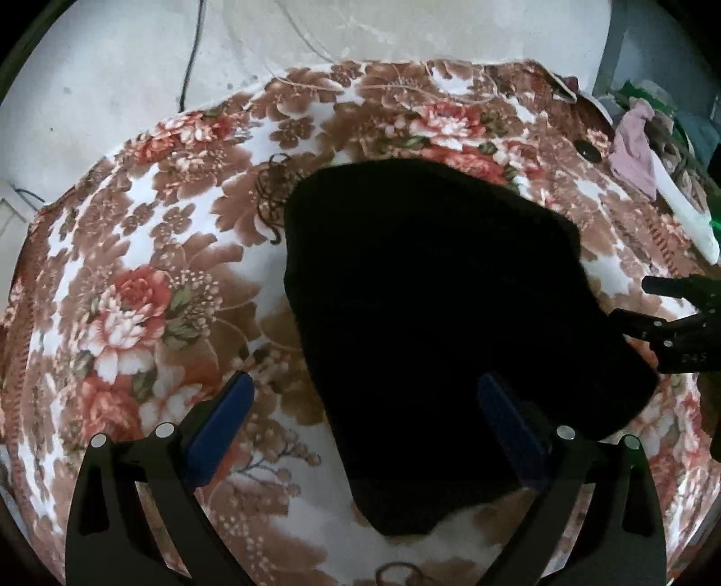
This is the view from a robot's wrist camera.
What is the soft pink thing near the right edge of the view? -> It looks like a crumpled piece of pink cloth.
How far is the spot at pixel column 501, row 130 located from the floral blanket at column 149, row 280? (Unit: m) Leave out the unit. -> 0.684
Which is closest to the camera between the spot at pixel column 297, row 111 and the floral blanket at column 149, row 280? -> floral blanket at column 149, row 280
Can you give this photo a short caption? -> Dark cloth on a floral bedspread
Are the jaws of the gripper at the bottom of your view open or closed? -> Wide open
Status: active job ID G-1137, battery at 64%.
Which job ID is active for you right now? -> The active job ID is G-1137.
